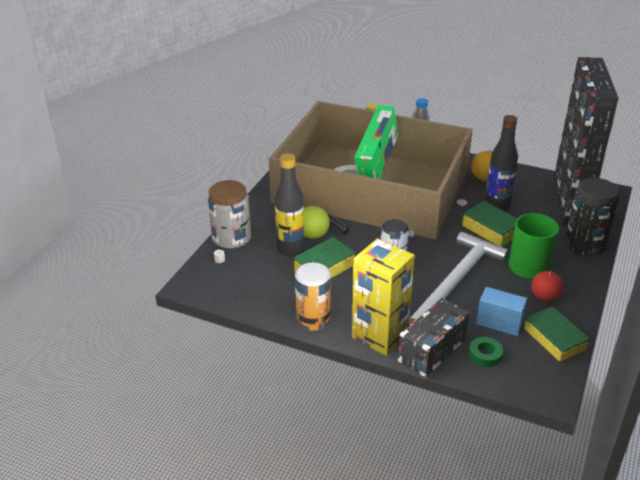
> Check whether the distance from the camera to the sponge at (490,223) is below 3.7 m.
Yes
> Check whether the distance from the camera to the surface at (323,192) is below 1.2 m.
No
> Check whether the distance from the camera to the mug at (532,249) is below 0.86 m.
No
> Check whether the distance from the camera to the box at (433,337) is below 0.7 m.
No
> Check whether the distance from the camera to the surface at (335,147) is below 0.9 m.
No
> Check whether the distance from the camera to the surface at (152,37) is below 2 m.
No
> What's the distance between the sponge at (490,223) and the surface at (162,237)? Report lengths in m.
1.56
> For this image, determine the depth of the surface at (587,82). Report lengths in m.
1.68
